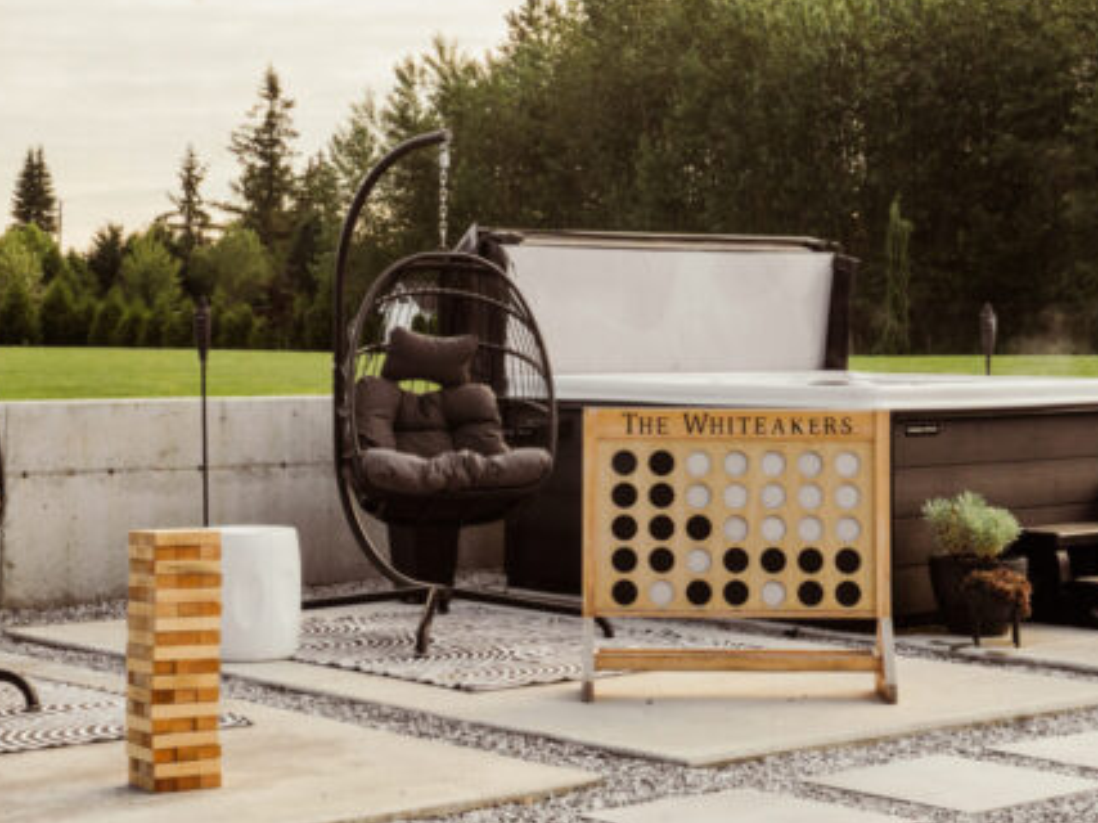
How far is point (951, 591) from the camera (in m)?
7.342
